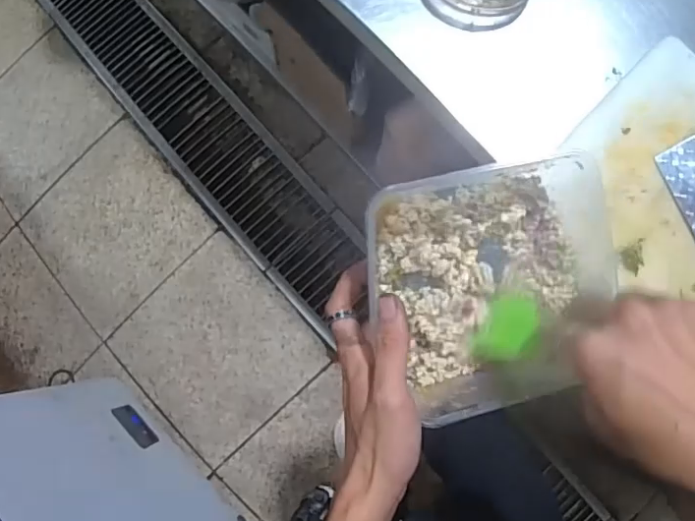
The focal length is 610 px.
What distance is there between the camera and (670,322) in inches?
10.47

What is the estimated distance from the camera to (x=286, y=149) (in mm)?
1371

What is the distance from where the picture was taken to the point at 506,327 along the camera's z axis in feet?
1.394

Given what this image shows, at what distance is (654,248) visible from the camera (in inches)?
20.81

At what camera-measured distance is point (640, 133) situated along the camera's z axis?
1.784 feet

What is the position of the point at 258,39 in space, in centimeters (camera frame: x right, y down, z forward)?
(-18.7, -45.0, 116.1)

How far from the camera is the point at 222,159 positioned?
4.713 feet

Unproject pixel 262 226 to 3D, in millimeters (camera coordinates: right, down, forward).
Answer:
(-199, -81, 1408)

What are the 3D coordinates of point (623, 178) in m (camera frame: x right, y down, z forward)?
(0.261, -0.086, 0.536)

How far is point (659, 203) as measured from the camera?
53.4 cm

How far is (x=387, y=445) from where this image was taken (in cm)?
34.0

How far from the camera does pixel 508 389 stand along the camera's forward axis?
15.46 inches
